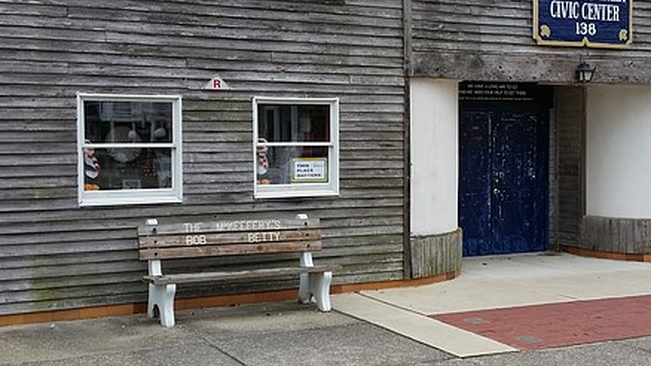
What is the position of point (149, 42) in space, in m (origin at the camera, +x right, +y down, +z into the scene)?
(-1.77, -1.42, 10.18)

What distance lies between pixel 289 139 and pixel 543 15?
374 centimetres

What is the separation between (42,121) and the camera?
9.81 m

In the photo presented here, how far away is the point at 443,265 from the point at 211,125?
3.43m

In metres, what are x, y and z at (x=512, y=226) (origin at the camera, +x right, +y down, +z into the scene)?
(2.77, 0.65, 14.69)

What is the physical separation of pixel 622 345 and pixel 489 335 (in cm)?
119

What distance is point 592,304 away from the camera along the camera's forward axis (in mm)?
10646

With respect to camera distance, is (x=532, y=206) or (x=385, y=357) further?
(x=532, y=206)

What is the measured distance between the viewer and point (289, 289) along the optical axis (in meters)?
11.0

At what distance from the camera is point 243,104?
10.7 m

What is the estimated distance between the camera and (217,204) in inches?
419

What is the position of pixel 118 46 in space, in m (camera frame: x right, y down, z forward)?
(-2.05, -1.35, 10.08)

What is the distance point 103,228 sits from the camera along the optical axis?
33.0ft

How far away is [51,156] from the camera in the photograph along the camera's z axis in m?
9.86

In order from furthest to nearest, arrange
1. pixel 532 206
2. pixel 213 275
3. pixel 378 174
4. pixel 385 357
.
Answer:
1. pixel 532 206
2. pixel 378 174
3. pixel 213 275
4. pixel 385 357

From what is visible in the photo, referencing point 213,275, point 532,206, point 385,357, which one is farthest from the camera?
point 532,206

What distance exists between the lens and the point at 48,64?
981cm

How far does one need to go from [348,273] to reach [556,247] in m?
4.93

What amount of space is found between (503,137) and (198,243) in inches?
239

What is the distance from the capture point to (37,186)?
9.81 m

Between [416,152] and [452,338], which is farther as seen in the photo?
[416,152]

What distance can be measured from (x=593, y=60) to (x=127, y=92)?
6127 millimetres

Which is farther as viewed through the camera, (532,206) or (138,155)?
(532,206)
